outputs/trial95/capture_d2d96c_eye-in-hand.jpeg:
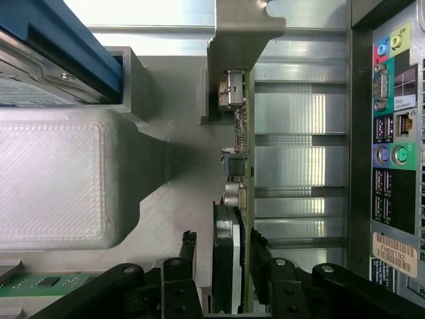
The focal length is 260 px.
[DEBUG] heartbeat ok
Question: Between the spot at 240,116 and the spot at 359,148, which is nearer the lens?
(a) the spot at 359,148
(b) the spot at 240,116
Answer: b

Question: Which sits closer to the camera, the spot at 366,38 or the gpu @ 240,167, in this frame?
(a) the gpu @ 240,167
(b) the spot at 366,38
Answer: a

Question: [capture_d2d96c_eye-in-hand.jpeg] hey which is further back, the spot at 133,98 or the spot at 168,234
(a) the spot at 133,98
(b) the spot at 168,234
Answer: b

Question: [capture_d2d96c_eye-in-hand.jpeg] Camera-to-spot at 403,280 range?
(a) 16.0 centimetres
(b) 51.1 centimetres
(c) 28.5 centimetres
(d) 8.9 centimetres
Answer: a

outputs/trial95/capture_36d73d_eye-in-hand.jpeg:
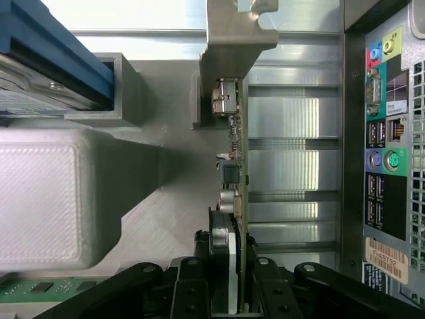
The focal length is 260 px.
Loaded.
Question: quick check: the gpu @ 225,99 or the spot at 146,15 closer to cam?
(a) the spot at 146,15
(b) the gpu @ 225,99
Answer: b

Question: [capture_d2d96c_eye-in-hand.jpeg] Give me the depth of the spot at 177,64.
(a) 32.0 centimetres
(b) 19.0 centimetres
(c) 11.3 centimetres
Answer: b

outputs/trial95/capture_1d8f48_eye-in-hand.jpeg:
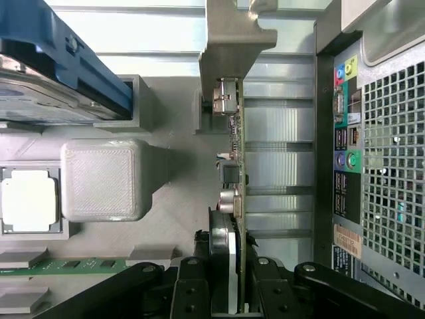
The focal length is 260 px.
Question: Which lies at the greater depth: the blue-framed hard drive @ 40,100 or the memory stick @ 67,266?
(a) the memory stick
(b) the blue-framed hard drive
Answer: a

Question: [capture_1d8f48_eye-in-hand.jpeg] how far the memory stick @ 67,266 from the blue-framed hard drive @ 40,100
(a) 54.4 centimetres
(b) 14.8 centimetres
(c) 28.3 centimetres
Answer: b

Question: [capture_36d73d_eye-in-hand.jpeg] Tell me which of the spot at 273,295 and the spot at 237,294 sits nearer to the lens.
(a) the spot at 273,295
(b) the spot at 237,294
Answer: a

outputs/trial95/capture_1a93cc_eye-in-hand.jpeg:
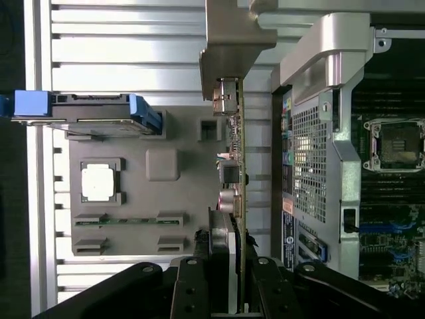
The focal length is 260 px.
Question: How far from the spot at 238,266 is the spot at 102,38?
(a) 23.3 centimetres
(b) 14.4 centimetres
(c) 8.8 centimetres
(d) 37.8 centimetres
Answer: d

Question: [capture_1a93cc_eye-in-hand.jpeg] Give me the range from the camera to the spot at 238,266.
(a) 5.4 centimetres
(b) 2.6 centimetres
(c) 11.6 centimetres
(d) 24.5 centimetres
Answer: c

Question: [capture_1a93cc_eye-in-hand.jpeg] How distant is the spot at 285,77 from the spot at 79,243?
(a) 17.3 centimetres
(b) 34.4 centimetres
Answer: b

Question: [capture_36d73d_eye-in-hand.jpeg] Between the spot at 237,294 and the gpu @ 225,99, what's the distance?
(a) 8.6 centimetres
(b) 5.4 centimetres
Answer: a

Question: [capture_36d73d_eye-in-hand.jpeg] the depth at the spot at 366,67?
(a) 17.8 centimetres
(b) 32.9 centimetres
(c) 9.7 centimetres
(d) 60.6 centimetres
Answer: a

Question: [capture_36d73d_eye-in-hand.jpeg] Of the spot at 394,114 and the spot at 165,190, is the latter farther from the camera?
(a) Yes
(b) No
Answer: a

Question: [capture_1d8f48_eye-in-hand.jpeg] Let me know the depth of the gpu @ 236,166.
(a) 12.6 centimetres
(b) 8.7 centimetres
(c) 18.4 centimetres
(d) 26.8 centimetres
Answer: a

